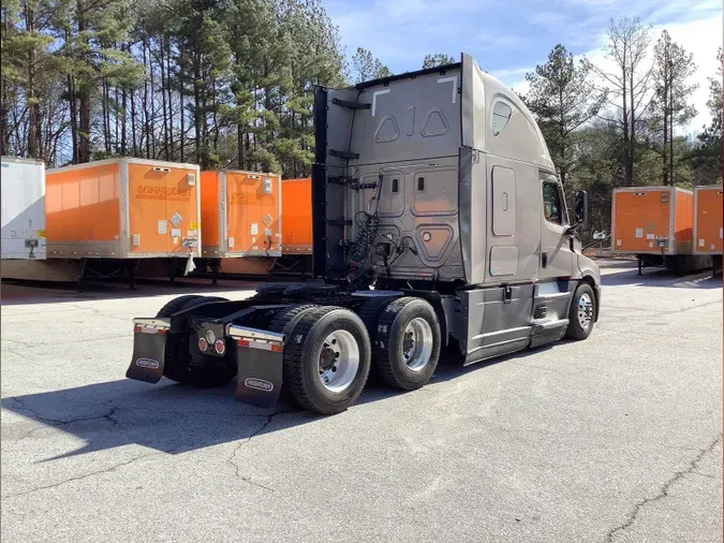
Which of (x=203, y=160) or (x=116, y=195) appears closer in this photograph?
(x=116, y=195)

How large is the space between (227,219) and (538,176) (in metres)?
11.8

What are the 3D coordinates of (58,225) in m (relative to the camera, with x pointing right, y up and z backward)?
(-8.37, 1.26, -17.27)

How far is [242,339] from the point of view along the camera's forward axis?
18.5ft

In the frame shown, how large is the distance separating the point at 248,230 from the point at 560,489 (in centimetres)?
1596

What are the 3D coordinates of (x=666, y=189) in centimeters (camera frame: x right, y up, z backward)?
(1133, 305, -2330)

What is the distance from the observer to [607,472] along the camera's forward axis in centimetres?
438

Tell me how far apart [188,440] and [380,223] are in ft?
13.4

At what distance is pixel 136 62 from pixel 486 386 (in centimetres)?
2401

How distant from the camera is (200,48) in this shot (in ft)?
110

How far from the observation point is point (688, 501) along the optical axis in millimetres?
3908

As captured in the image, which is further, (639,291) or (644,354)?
(639,291)

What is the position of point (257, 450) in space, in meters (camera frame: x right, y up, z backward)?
(-0.80, -1.37, -4.80)

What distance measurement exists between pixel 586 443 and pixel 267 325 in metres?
3.04

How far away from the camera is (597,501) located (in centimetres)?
391

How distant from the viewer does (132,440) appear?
496 centimetres

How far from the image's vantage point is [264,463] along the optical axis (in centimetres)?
453

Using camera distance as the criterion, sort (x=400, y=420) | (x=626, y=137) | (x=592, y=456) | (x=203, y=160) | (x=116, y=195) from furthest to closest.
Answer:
(x=626, y=137) > (x=203, y=160) > (x=116, y=195) > (x=400, y=420) > (x=592, y=456)

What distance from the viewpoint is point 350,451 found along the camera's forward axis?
480cm

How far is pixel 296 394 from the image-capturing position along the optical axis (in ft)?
18.0

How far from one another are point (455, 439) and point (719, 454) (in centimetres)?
203

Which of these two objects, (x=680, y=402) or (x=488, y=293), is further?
(x=488, y=293)

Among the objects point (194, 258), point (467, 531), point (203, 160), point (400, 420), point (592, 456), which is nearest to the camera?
point (467, 531)
